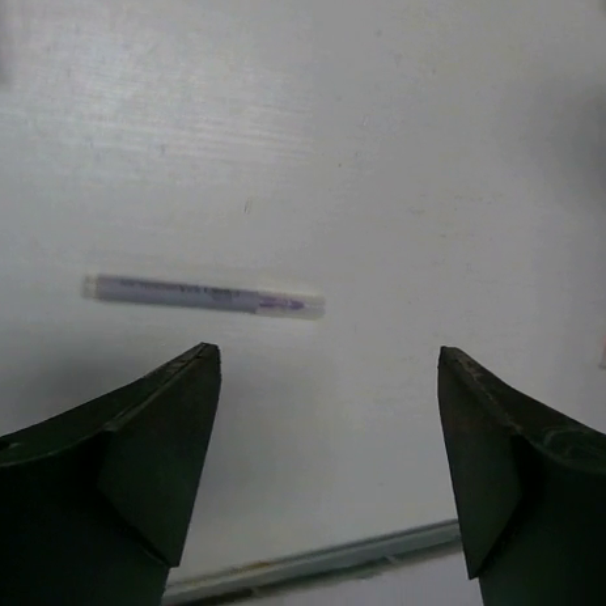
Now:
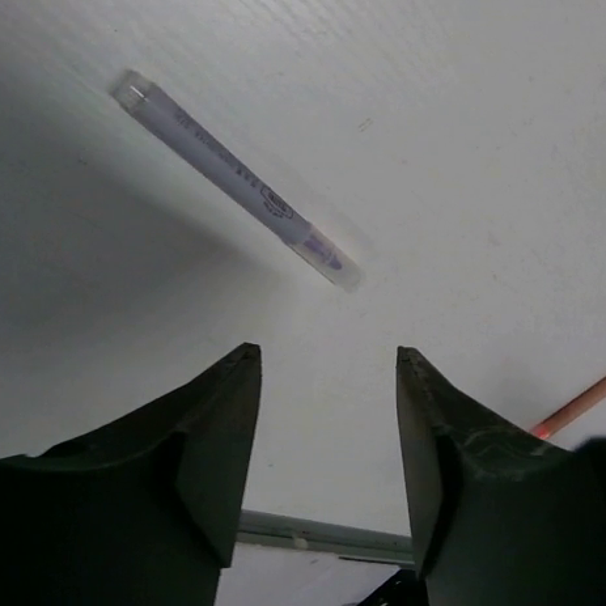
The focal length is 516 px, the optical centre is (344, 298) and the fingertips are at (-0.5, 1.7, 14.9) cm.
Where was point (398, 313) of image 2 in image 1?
[379, 309]
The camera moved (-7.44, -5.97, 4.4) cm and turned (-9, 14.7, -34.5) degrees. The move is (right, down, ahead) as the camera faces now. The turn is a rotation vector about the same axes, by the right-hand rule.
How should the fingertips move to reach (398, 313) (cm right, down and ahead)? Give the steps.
Match in image 1: (379, 309)
Lens distortion: small
Without the rotation = (379, 309) rotated by (9, -14.7, 34.5) degrees = (264, 210)
Shift in x = 264 - 398 = -134 px
Pixels from centre = 264 - 344 = -80 px
Depth = (focal length · move right - pixels from centre · move ahead) / shift = (516 · (-7.44) - (-80) · 4.4) / (-134) = (-3839.04 - (-352)) / (-134) = -3487.04 / (-134) = 26.0 cm
Right of the camera = (x - centre x) · depth / focal length = (398 - 344) · 26.0 / 516 = 2.7 cm
Down from the camera = (y - centre y) · depth / focal length = (313 - 298) · 26.0 / 516 = 0.8 cm
Offset = (right, down, depth) - fingertips = (2.7, 0.8, 26.0) - (-0.5, 1.7, 14.9) = (3.2, -0.9, 11.1) cm
Between the fingers? no
